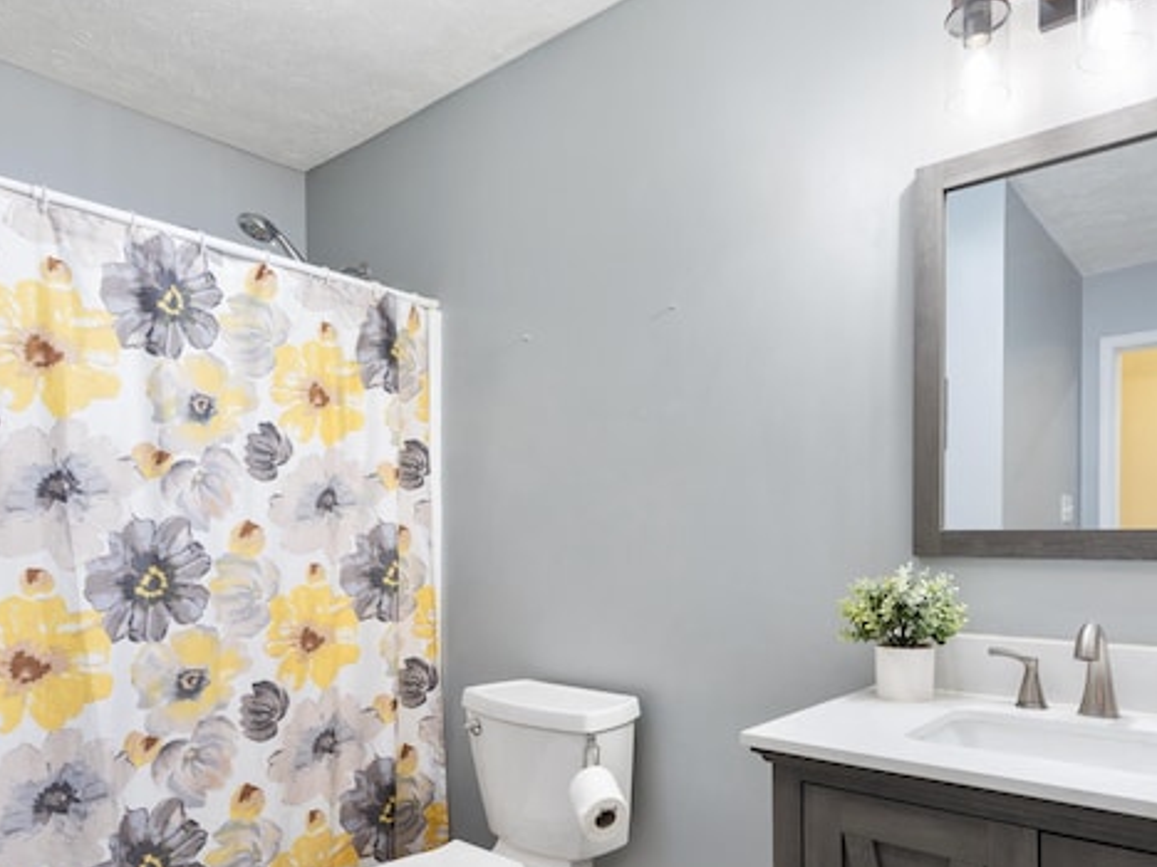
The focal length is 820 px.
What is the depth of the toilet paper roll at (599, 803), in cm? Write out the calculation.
Edge pixels: (597, 764), (597, 842)
Real size ≈ 16.1 cm
Apparent size = 842 − 764 = 78 px
Distance from the camera = focal length × real size ÷ apparent size = 820 × 16.1 ÷ 78 = 169.3 cm
